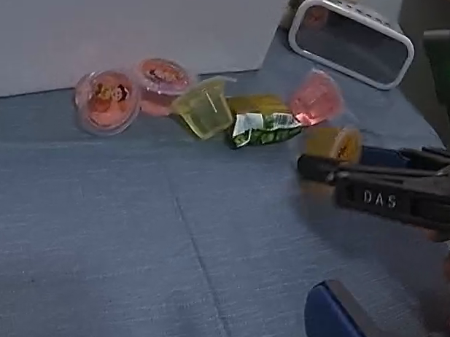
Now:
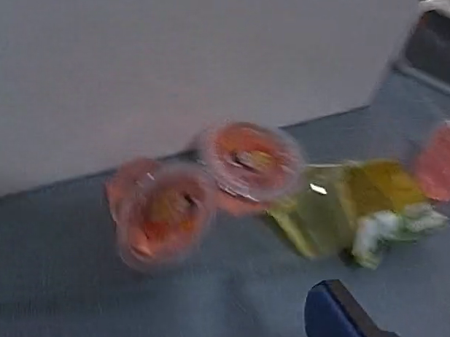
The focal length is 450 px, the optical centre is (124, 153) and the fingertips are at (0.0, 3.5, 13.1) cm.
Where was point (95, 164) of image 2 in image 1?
[64, 82]
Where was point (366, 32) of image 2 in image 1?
[248, 11]
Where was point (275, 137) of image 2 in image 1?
[181, 67]
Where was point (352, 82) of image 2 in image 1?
[247, 50]
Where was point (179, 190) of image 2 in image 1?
[116, 82]
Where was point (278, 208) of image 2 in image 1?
[182, 110]
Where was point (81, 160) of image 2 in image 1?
[55, 79]
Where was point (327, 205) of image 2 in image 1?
[211, 102]
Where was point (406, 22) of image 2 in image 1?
[281, 6]
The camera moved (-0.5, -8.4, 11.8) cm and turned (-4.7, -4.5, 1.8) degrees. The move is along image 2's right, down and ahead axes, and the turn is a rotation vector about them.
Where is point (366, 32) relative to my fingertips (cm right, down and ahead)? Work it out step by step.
In image 1: (248, 11)
Lens distortion: too large to triangulate
Estimated depth ≈ 20.3 cm
Right of the camera ≈ 12.6 cm
Down from the camera ≈ -6.3 cm
From the fingertips = (right, down, depth) − fingertips = (12.6, -6.3, 20.3) − (0.0, 3.5, 13.1) = (12.6, -9.8, 7.2) cm
If I closed now, would that point be between the fingertips? no
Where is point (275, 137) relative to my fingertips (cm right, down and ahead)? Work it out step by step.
In image 1: (181, 67)
Lens distortion: small
Without the rotation = (181, 67) rotated by (4.7, 4.5, -1.8) degrees = (215, 24)
Parallax in y = 24 − 137 = -113 px
Pixels from centre = 24 − 153 = -129 px
Depth = (focal length × move down − pixels from centre × move ahead) / parallax = (450 × (-8.4) − (-129) × 11.8) / (-113) = (-3780 − (-1522.2)) / (-113) = -2257.8 / (-113) = 20.0 cm
Right of the camera ≈ 7.0 cm
Down from the camera ≈ -0.7 cm
From the fingertips = (right, down, depth) − fingertips = (7.0, -0.7, 20.0) − (0.0, 3.5, 13.1) = (7.0, -4.2, 6.9) cm
If I closed now, would that point be between the fingertips? no
